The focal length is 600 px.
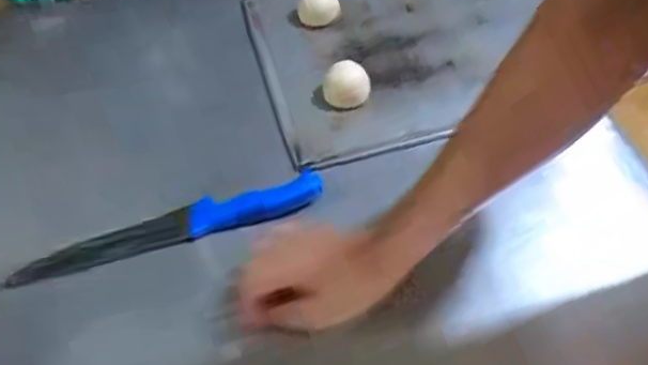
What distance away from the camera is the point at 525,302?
1.844 ft

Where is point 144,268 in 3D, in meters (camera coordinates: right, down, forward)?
(-0.170, 0.081, 0.569)

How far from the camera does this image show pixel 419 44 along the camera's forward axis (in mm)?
756

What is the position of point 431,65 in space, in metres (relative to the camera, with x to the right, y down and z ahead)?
(0.133, -0.144, 0.733)

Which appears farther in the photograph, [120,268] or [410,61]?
[410,61]

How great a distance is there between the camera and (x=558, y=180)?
55.6 centimetres

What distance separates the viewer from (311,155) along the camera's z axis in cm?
63.1

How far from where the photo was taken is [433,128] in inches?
25.78

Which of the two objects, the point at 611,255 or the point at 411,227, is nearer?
the point at 411,227

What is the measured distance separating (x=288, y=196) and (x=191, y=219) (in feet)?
0.315

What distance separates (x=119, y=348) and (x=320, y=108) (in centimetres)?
32.6

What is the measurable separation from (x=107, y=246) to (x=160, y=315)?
0.279ft

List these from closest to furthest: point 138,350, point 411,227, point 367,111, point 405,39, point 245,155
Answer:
1. point 411,227
2. point 138,350
3. point 367,111
4. point 405,39
5. point 245,155

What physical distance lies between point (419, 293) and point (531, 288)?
0.111 m

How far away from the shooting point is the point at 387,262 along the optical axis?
49.5cm

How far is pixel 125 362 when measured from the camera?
21.62 inches

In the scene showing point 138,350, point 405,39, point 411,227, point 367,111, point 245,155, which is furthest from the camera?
point 245,155

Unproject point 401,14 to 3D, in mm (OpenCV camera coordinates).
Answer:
(104, -224, 792)

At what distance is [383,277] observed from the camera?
19.55 inches

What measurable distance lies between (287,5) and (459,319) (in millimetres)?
482

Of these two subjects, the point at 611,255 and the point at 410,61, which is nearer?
the point at 611,255

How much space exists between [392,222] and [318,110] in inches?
8.96

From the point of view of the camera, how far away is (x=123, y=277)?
1.856 feet
